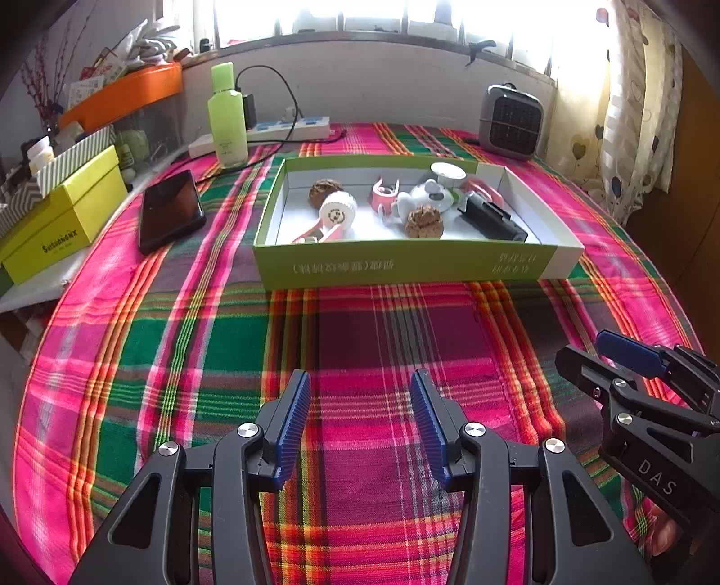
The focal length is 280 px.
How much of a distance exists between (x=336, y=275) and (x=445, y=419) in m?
0.11

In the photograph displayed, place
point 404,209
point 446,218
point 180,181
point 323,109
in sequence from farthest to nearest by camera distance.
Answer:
point 323,109 > point 180,181 > point 446,218 > point 404,209

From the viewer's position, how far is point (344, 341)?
150mm

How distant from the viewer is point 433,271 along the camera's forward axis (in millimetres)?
169

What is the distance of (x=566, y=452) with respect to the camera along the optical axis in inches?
2.28

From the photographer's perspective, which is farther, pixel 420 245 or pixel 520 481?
pixel 420 245

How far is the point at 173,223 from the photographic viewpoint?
0.21 metres

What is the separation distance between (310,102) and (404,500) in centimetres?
67.4

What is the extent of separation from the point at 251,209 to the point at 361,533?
0.26m

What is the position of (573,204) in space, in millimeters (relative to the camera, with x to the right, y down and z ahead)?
(317, -151, 301)

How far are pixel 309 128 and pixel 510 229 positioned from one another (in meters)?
0.35

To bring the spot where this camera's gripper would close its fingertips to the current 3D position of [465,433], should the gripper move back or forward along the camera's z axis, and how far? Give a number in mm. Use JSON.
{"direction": "back", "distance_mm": 56}

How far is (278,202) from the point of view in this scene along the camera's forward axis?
0.685ft

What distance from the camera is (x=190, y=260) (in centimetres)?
19.4

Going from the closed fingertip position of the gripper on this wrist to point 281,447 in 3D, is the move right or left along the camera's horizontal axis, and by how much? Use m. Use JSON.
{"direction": "left", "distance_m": 0.023}

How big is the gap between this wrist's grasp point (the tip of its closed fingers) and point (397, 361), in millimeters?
24

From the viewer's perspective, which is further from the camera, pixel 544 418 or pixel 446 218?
pixel 446 218

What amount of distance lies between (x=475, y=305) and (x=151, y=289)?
23.8 cm

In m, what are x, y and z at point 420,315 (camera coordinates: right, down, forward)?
(0.036, 0.005, 0.162)

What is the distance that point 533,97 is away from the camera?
307 mm

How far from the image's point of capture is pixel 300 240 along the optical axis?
17.5 cm

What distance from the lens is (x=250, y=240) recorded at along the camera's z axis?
0.21m

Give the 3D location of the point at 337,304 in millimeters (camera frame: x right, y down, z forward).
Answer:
(-13, -1, 166)

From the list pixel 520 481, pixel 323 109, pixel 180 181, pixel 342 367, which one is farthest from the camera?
pixel 323 109

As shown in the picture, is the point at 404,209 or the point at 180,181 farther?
the point at 180,181

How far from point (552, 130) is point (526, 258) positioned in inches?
27.82

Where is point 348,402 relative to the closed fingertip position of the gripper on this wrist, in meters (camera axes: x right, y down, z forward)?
(-0.005, 0.011, -0.003)
